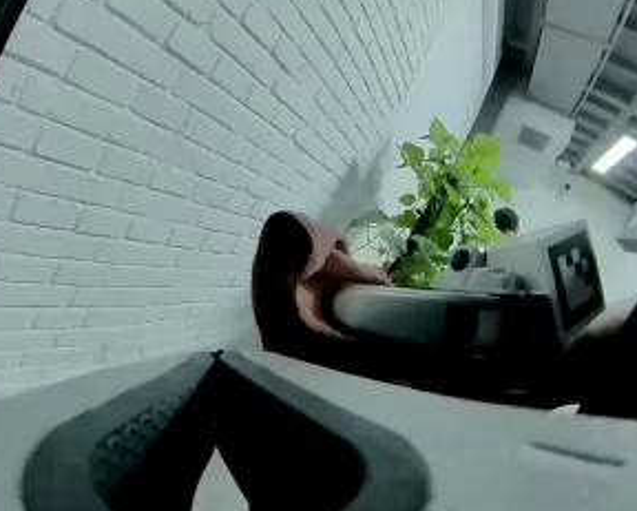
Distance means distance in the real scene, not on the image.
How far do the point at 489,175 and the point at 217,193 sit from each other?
128.2cm

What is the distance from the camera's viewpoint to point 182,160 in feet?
2.036

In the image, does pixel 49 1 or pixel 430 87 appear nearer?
pixel 49 1

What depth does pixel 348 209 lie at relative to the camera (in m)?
1.543

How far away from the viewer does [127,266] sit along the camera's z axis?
26.06 inches

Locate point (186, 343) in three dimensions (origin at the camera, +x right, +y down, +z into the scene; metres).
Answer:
(-0.431, 0.315, 1.076)

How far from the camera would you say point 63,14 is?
28.3 cm

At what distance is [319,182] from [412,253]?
0.457 meters

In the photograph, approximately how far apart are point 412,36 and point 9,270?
150.4 cm

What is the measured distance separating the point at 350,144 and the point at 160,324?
902mm

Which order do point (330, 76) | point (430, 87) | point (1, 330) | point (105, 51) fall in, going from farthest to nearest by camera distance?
1. point (430, 87)
2. point (330, 76)
3. point (1, 330)
4. point (105, 51)

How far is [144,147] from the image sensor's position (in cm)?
52.7

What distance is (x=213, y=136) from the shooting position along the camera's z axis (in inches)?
25.73

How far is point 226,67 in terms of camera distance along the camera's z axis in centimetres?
57.6

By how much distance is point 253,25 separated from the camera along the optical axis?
56.5cm

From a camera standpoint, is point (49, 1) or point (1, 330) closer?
point (49, 1)

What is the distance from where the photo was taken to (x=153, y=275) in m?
0.750

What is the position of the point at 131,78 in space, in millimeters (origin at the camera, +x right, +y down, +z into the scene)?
(-290, -285, 428)

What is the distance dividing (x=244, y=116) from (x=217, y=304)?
0.644m

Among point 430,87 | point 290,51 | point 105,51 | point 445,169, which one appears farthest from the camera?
point 430,87

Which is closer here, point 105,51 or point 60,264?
point 105,51

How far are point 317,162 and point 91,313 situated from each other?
0.808 meters

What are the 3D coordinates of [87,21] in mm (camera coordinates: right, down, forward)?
(-307, -328, 316)
